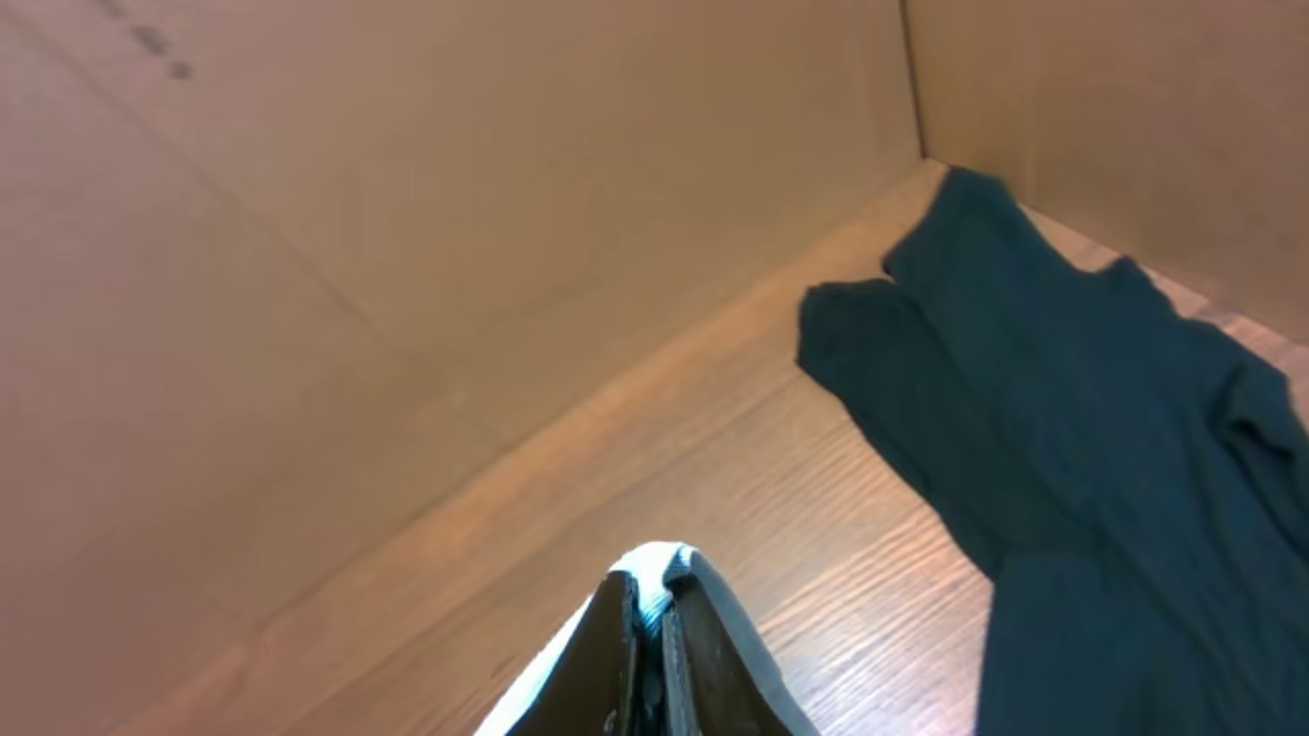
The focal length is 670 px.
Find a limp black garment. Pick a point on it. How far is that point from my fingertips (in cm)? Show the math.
Where the fingertips would meet: at (647, 608), depth ≈ 9.5 cm
Limp black garment: at (1078, 420), depth ≈ 57.5 cm
Ahead = object depth − fingertip depth = 57.5 − 9.5 = 48.0 cm
Right of the fingertips ≈ 37.5 cm
Down from the fingertips ≈ 1.3 cm
Total distance = √(ahead² + right² + down²) = √(48.0² + 37.5² + 1.3²) = 60.9 cm
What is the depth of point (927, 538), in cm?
59.6
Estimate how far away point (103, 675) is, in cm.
79.7
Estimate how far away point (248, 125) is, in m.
0.52
